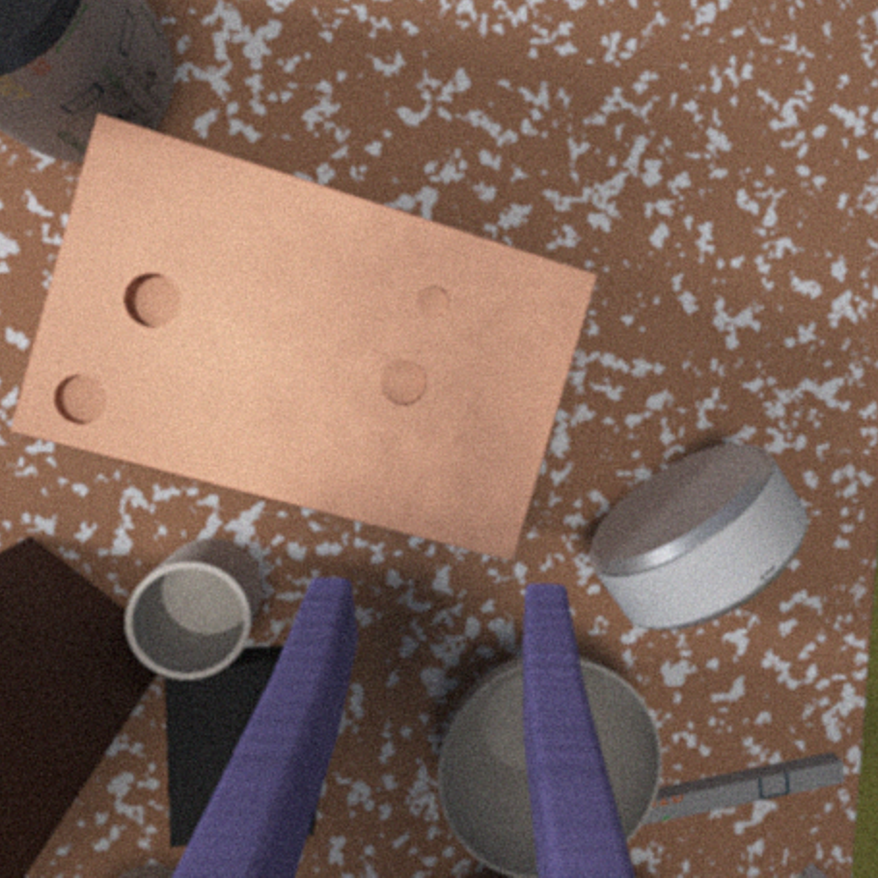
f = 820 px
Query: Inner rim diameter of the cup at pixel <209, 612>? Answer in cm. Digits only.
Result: 4.0
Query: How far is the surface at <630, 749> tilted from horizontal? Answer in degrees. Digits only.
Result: 64
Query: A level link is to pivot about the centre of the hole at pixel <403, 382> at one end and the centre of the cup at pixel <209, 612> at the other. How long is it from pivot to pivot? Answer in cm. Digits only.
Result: 12.1
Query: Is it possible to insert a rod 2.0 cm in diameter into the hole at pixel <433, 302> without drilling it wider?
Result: Nope
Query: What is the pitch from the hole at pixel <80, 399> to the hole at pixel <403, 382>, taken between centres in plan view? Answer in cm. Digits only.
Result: 10.7
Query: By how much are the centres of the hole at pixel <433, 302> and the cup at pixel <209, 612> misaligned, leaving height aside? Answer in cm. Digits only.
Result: 14.9
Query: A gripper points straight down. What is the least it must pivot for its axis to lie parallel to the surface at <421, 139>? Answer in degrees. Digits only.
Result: 90
